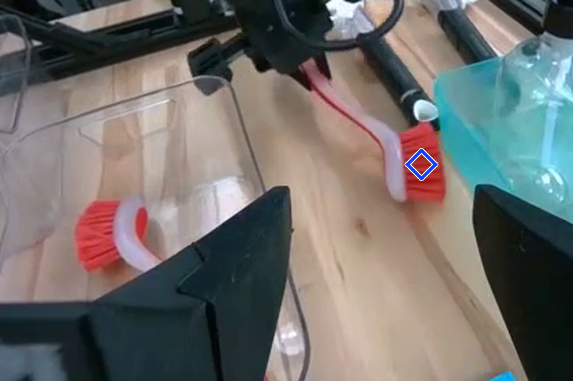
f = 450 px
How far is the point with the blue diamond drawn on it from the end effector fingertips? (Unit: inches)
9.8 inches.
